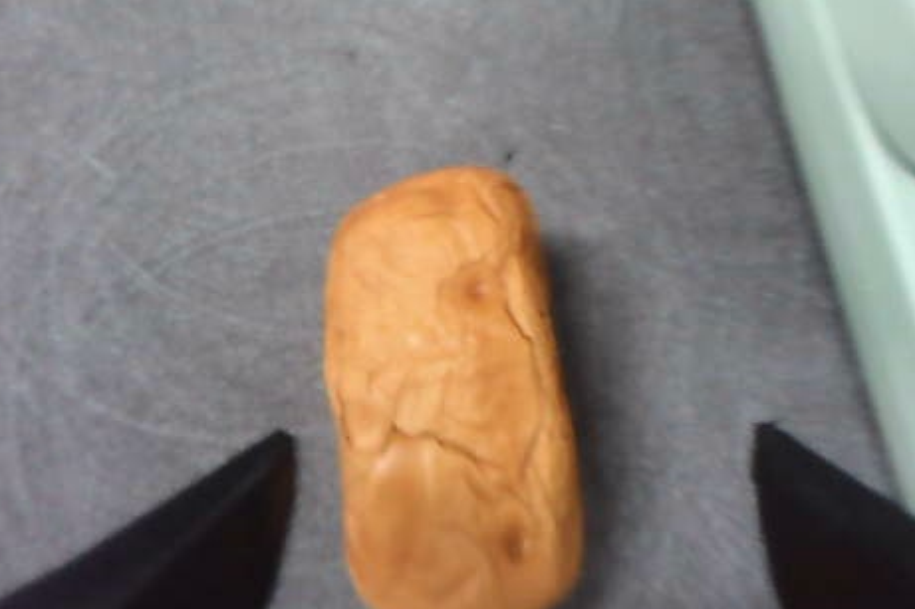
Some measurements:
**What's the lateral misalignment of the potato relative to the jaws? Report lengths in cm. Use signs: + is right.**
-1.4

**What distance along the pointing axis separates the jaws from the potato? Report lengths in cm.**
3.7

